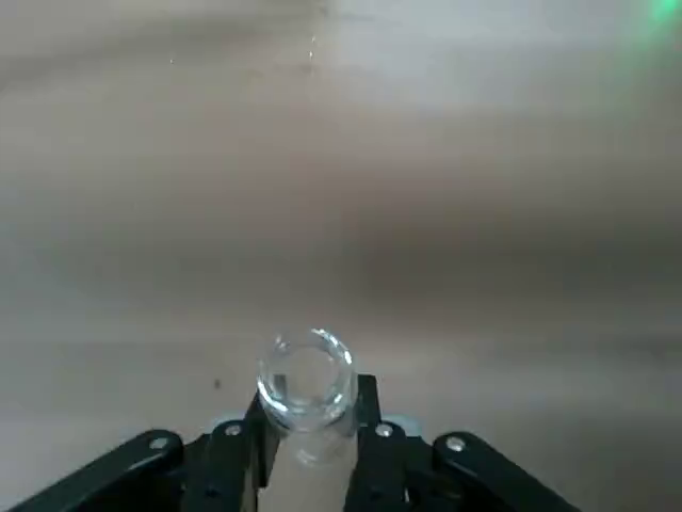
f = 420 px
How far away from the viewer does the spot at 140,306 sit? Reply in plain English. -> The distance between the lens and the spot at 140,306 is 23.4 cm.
Checking: how far is the spot at 369,273 from my camera right now? Reply in plain English. -> In this image, the depth of the spot at 369,273 is roughly 25.5 cm.
What distance separates the spot at 312,166 from the spot at 369,273? Reply in plain English. -> As the crow flies, the spot at 312,166 to the spot at 369,273 is 10.2 cm.
depth from camera for the spot at 630,495
Reply in plain English. -> The distance between the lens and the spot at 630,495 is 19.1 cm.
distance camera the spot at 393,394
Reply in plain English. -> Relative to the camera, the spot at 393,394 sits at a depth of 21.3 cm.
Say whether the spot at 429,51 sits closer to the lens than the spot at 312,166 does. Answer yes or no. -> No
Checking: how far is the spot at 47,192 from my camera right now? Reply in plain English. -> Along the camera's viewing axis, the spot at 47,192 is 28.0 cm out.
